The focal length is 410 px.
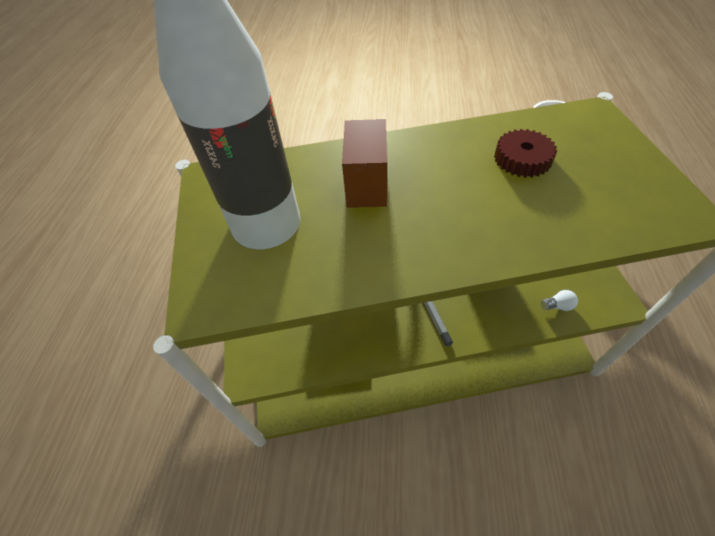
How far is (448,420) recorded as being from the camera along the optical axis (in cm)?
51.7

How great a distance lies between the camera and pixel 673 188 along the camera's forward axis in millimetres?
351

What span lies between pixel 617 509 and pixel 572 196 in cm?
35.9

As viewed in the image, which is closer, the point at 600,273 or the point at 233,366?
the point at 233,366

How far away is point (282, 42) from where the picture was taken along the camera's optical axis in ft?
3.744

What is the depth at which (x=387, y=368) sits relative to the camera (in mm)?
409

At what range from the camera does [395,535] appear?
0.448 m

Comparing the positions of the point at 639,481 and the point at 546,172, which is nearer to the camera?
the point at 546,172

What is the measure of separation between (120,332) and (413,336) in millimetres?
461

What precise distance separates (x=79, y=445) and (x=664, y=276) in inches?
33.99

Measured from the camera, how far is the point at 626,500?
455 mm

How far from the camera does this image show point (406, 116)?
2.964ft

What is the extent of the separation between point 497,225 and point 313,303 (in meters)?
0.165

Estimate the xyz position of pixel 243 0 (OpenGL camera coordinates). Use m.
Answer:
(-0.370, 0.871, -1.327)

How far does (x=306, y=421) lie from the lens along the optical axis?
51.3cm

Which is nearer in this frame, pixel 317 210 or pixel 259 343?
pixel 317 210

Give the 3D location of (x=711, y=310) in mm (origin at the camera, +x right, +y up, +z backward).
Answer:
(512, -61, -587)
